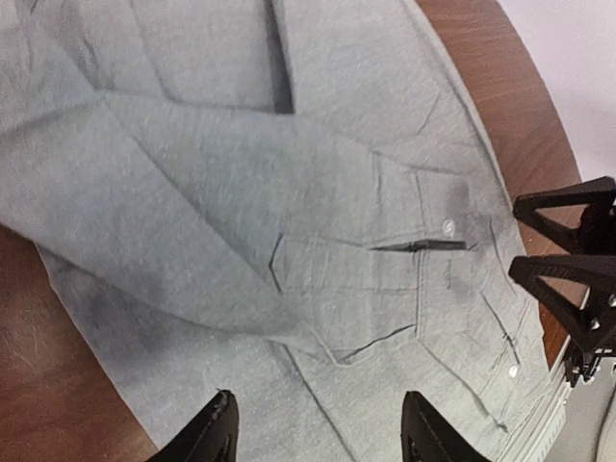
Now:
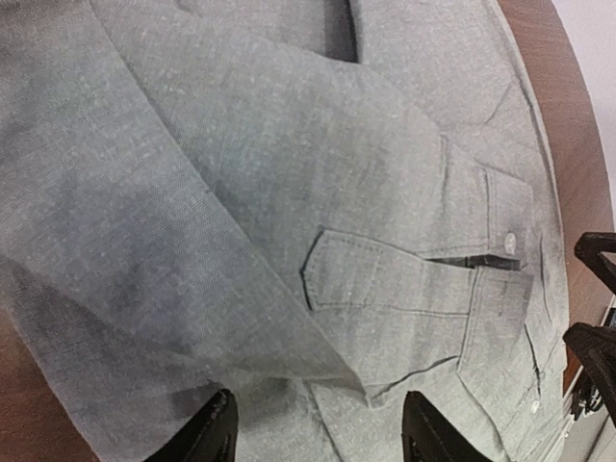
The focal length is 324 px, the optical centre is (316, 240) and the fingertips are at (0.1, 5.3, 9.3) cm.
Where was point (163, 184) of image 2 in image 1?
[172, 216]
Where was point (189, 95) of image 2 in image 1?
[180, 159]
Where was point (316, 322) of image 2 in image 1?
[286, 301]
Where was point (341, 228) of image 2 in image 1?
[295, 232]
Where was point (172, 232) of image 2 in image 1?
[181, 245]
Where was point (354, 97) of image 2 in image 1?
[291, 141]
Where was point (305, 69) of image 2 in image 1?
[253, 128]
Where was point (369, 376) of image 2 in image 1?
[336, 343]
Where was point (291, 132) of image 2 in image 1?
[249, 172]
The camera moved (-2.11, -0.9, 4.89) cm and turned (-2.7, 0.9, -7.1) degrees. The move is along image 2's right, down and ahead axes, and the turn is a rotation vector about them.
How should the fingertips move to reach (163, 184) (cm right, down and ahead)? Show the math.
Same point in image 1: (172, 216)
Lens distortion: too large to triangulate
Depth ≈ 7.3 cm
Right of the camera ≈ -3.8 cm
Down from the camera ≈ -1.4 cm
From the fingertips = (right, down, depth) - fingertips = (-3.8, -1.4, 7.3) - (0.1, 5.3, 9.3) = (-3.9, -6.7, -2.0) cm
If I closed now, would that point be between the fingertips? no
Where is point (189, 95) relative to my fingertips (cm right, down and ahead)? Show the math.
Same point in image 1: (180, 159)
Lens distortion: too large to triangulate
Depth ≈ 7.8 cm
Right of the camera ≈ -3.5 cm
Down from the camera ≈ -4.0 cm
From the fingertips = (right, down, depth) - fingertips = (-3.5, -4.0, 7.8) - (0.1, 5.3, 9.3) = (-3.6, -9.3, -1.5) cm
If I closed now, would that point be between the fingertips? no
